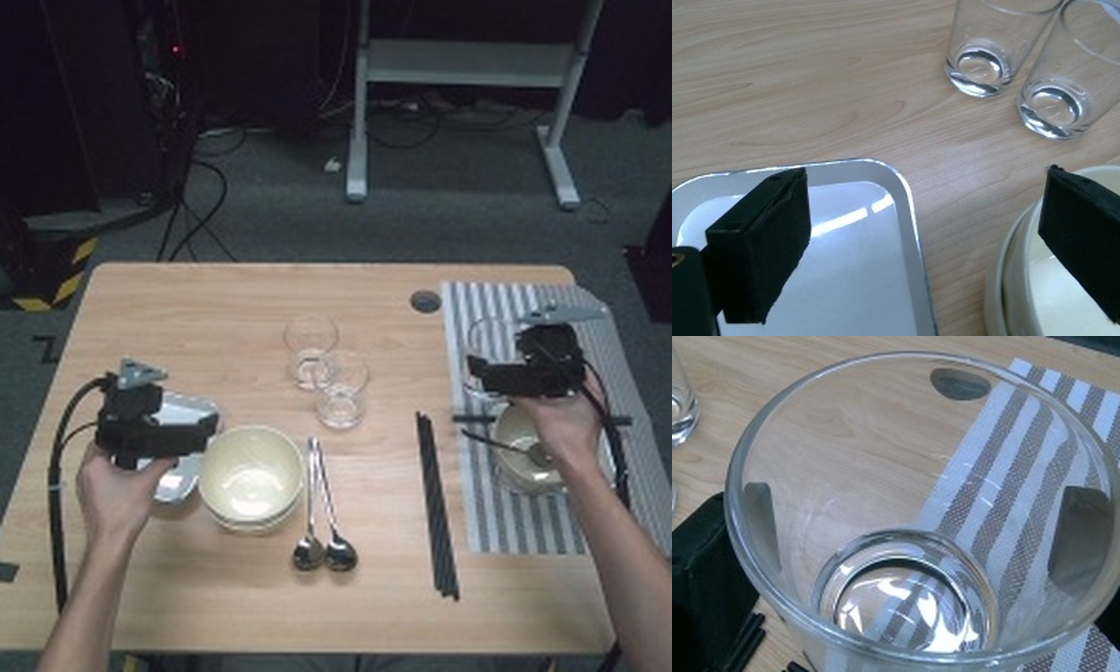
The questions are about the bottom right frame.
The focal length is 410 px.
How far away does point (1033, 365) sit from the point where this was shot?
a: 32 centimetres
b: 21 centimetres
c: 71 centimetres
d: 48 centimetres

a

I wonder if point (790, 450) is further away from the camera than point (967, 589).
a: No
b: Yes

a

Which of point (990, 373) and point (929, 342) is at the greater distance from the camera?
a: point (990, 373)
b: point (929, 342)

b

